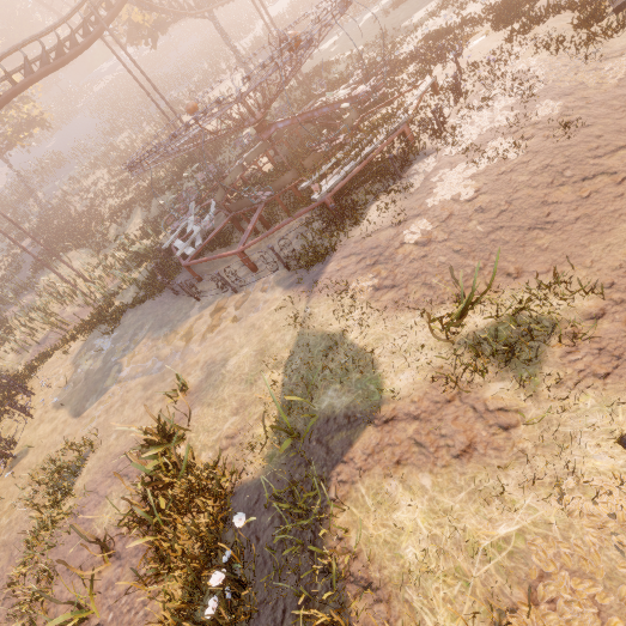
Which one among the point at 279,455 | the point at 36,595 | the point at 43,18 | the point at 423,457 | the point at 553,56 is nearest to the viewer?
the point at 423,457

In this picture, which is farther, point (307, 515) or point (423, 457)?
point (307, 515)

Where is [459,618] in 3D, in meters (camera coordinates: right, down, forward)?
(1.34, 2.78, 3.45)

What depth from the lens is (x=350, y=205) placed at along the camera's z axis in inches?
433

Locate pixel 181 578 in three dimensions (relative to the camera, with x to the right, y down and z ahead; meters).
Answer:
(-1.96, 3.99, 5.87)

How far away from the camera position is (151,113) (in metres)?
43.3

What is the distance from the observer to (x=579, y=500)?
3.73m

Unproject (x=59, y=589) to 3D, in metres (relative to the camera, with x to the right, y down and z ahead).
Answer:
(-4.69, 5.13, 7.36)

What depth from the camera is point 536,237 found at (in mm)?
6660

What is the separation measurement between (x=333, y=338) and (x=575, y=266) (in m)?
4.30

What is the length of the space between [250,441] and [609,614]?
5.33 m

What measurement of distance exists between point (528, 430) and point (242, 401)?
5294mm

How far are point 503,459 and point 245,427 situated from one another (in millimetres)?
4561

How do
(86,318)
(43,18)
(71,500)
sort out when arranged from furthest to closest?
(43,18) > (86,318) > (71,500)

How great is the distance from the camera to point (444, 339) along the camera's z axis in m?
6.05

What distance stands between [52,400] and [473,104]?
17.3 metres

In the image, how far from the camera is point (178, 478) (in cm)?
703

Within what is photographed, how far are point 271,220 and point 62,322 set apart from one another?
13.3 meters

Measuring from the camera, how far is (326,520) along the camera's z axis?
17.1 feet

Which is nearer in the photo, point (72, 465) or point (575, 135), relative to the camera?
point (575, 135)

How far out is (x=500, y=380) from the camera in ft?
17.3

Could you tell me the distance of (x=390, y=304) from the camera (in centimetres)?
738
